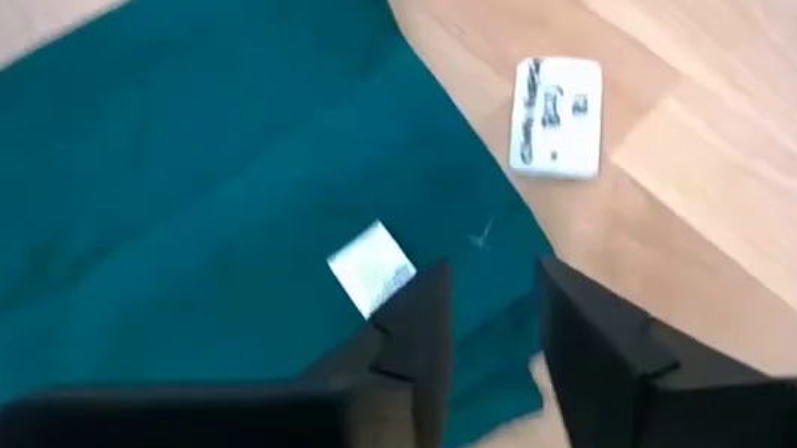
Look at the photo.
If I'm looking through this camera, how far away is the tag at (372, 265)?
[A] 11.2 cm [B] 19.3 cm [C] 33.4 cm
B

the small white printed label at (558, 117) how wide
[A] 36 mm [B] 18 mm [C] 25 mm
A

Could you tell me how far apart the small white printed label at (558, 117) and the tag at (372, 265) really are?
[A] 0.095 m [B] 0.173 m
A

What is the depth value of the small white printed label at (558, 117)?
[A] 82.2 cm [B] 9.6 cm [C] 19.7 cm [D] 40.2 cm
C

